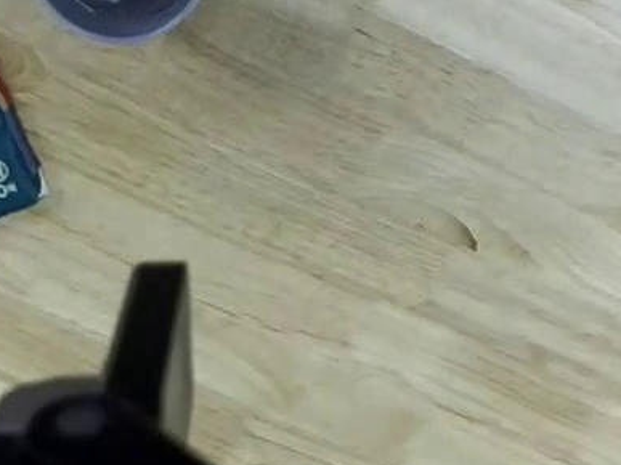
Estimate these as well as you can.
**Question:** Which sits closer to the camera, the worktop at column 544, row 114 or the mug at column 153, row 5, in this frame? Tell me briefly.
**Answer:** Going with the mug.

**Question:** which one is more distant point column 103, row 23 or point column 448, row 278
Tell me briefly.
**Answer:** Point column 448, row 278 is further.

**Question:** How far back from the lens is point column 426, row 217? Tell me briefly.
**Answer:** Somewhere near 0.708 m.

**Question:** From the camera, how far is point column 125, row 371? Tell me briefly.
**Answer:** Roughly 0.129 m from the viewpoint.

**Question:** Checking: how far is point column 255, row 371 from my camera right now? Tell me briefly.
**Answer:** Somewhere near 0.741 m.

